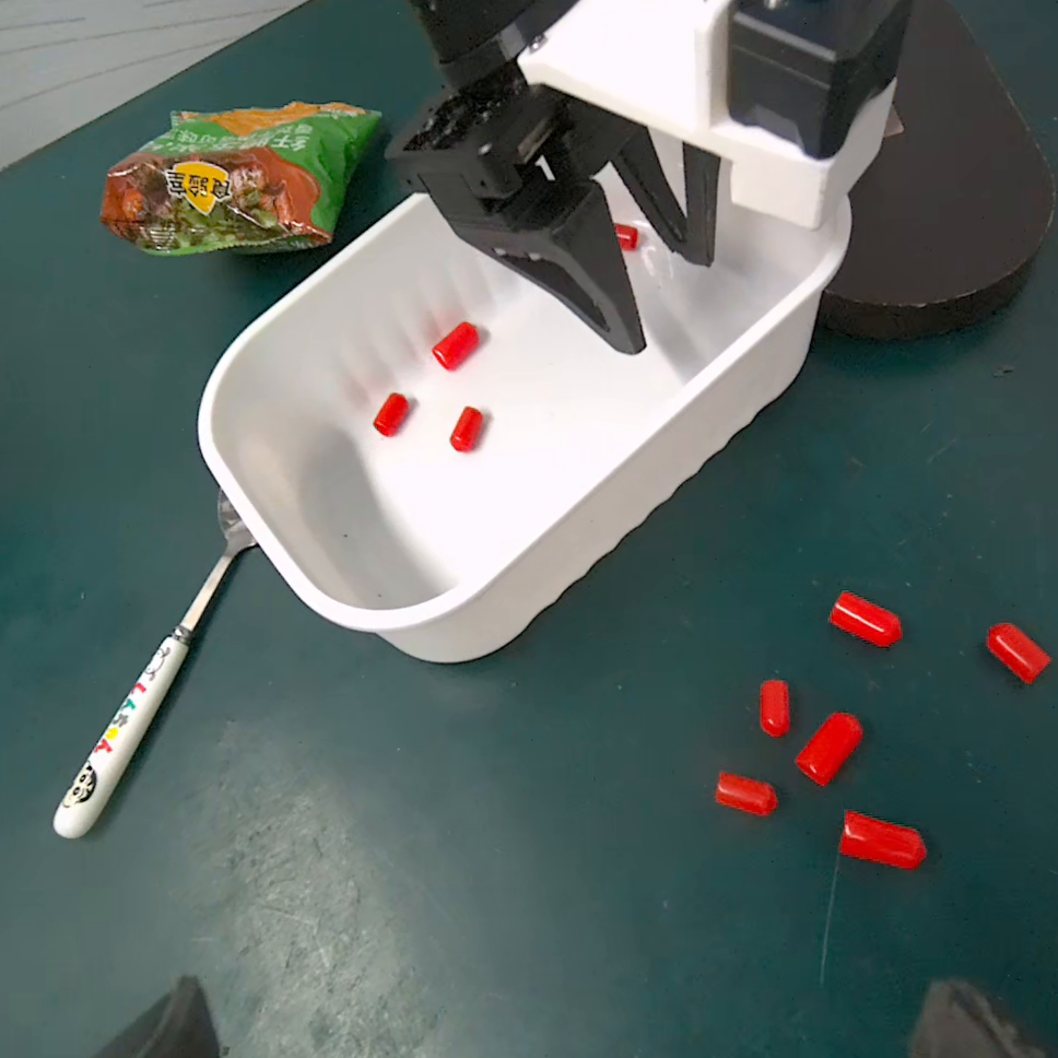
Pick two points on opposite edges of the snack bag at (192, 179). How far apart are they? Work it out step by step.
True size ≈ 12.1 cm
Edge pixels: (106, 183), (350, 174)
Apparent size = √((350 − 106)² + (183 − 174)²) = 244 px
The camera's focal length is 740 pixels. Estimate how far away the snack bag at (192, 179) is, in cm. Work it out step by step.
Distance = focal length × true size ÷ apparent size = 740 × 12.1 ÷ 244 = 36.7 cm
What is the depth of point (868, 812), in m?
0.25
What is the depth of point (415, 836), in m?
0.28
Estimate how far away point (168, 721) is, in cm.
31.6
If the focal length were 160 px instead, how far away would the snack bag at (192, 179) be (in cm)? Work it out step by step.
Distance = focal length × true size ÷ apparent size = 160 × 12.1 ÷ 244 = 7.9 cm
